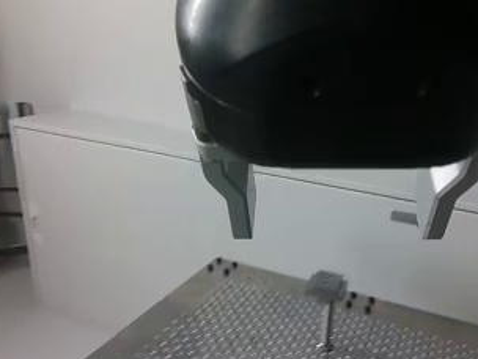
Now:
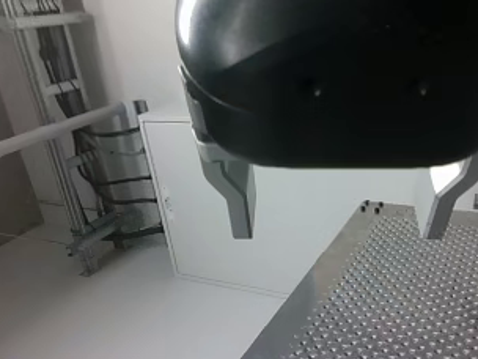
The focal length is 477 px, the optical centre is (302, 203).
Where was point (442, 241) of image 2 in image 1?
[283, 322]
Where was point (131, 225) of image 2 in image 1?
[1, 241]
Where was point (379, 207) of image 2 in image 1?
[231, 267]
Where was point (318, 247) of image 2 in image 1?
hidden
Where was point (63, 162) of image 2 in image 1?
out of view
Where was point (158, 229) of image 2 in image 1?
[29, 249]
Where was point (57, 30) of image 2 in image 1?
out of view
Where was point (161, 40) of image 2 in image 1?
[57, 40]
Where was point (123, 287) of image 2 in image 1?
out of view
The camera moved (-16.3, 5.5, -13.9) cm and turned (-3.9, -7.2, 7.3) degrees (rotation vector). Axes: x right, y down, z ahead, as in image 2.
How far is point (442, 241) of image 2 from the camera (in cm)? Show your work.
Match in image 1: (283, 322)
Lens distortion: small
Corrected for the turn = (283, 322) rotated by (3.9, 7.2, -7.3) degrees = (356, 286)
Disparity in x = 356 - 442 = -86 px
Pixels from centre = 356 - 302 = 54 px
Depth = (focal length × move right - pixels from centre × move ahead) / disparity = (477 × (-16.3) - 54 × (-13.9)) / (-86) = (-7775.1 - (-750.6)) / (-86) = -7024.5 / (-86) = 81.7 cm
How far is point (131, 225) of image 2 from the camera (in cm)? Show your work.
Match in image 1: (1, 241)
Lens distortion: small
Corrected for the turn = (1, 241) rotated by (3.9, 7.2, -7.3) degrees = (85, 239)
Disparity in x = 85 - 131 = -46 px
Pixels from centre = 85 - 302 = -217 px
Depth = (focal length × move right - pixels from centre × move ahead) / disparity = (477 × (-16.3) - (-217) × (-13.9)) / (-46) = (-7775.1 - 3016.3) / (-46) = -10791.4 / (-46) = 234.6 cm
